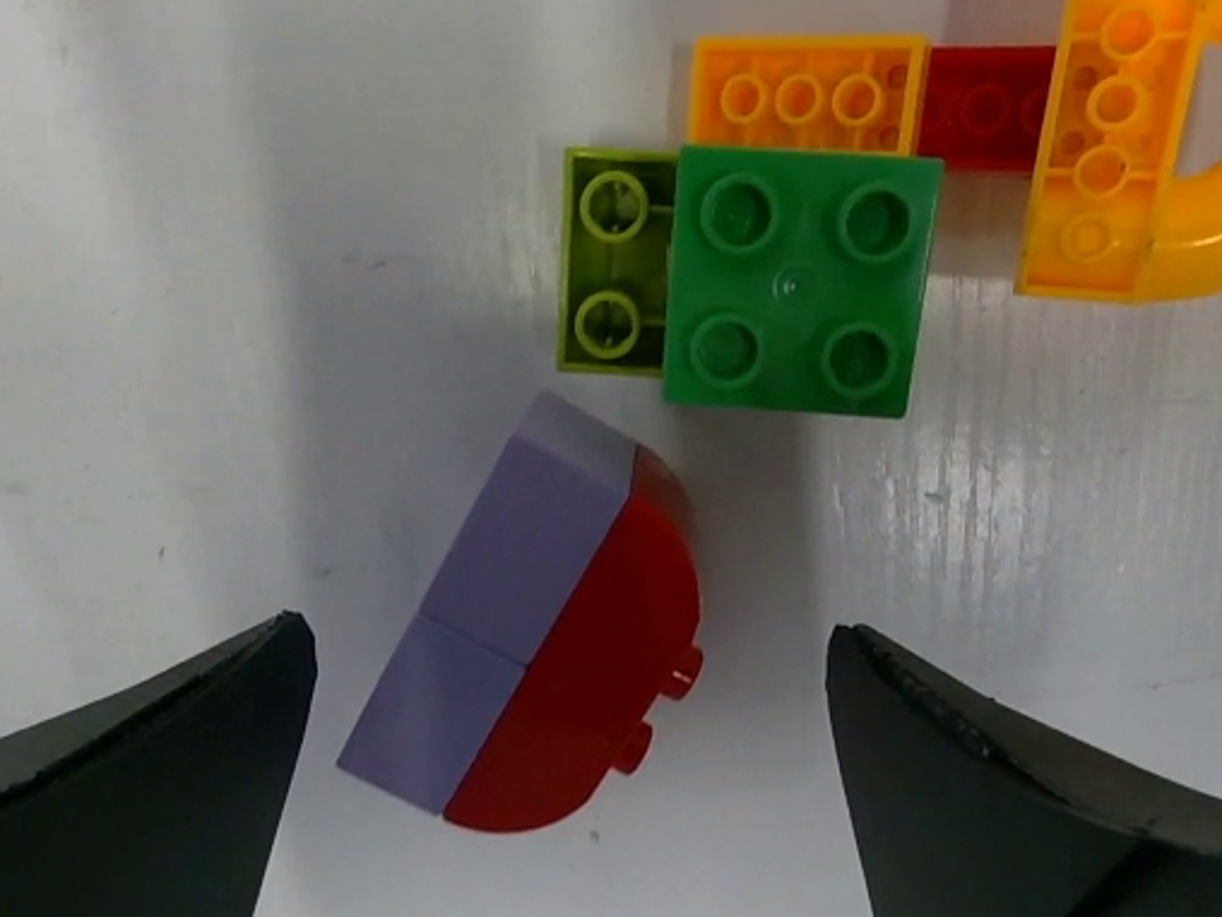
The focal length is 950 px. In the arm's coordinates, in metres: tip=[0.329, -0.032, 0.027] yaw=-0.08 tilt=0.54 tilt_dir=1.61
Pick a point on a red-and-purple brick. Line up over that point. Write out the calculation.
Red-and-purple brick: pixel (525, 612)
Spot straight below the gripper: (568, 644)
Gap right in the image ≈ -0.005 m
Gap up in the image ≈ 0.009 m
Image right, in the arm's axes = (cos(yaw), sin(yaw)) = (cos(-0.08), sin(-0.08)) = (0.997, -0.080)
Image up, in the arm's axes = (-sin(yaw), cos(yaw)) = (0.080, 0.997)
Move = gap right × image right + gap up × image up = -0.005 × (0.997, -0.080) + 0.009 × (0.080, 0.997) = (-0.004, 0.009) m
New position = tip + move = (0.329, -0.032) + (-0.004, 0.009) = (0.325, -0.023) m
Distance to move = √((-0.004)² + 0.009²) = 0.010 m
Lined up to begin with (within 0.02 m)? 0.010 < 0.02, so yes
